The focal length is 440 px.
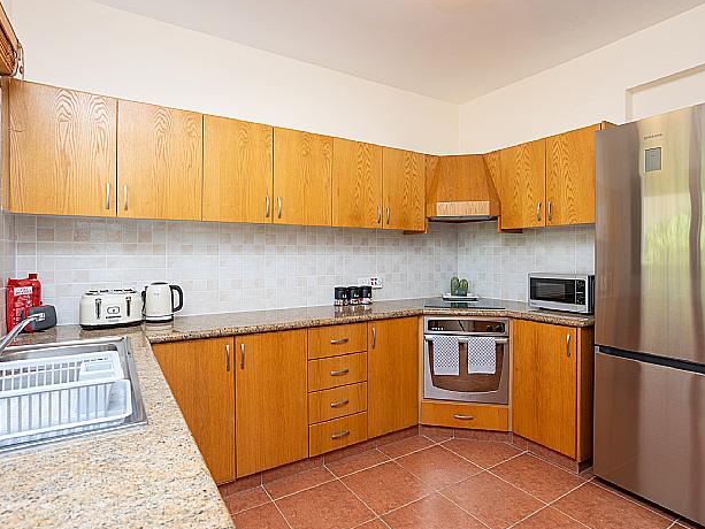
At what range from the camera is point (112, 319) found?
2356 millimetres

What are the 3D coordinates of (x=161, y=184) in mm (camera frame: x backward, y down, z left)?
(-2433, -434, 1036)

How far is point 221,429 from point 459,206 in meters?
2.23

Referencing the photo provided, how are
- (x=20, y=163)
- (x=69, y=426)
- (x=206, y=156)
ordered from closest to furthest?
(x=69, y=426), (x=20, y=163), (x=206, y=156)

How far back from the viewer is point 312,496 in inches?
94.6

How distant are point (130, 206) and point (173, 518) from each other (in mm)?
2010

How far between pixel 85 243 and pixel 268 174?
1.11m

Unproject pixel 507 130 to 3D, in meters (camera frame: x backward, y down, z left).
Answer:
(-3.69, -1.12, -1.29)

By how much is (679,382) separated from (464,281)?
1.89 m

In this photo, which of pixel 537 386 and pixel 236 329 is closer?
pixel 236 329

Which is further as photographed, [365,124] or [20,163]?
[365,124]

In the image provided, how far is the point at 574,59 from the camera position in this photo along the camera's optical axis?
3190 mm

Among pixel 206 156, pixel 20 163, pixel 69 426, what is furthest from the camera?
pixel 206 156

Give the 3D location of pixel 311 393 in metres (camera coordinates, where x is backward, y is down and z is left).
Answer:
(-2.68, 0.78, 0.25)

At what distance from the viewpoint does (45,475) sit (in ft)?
2.75

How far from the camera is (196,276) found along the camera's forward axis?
9.42 ft

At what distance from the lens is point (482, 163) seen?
3.44 m

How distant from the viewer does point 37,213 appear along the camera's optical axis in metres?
2.14

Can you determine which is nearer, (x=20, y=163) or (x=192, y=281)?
(x=20, y=163)

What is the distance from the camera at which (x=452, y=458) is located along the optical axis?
2.82m

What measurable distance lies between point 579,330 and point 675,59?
5.66 ft

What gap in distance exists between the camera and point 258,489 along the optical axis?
2.49 meters

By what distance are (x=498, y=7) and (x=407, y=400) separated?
253 centimetres
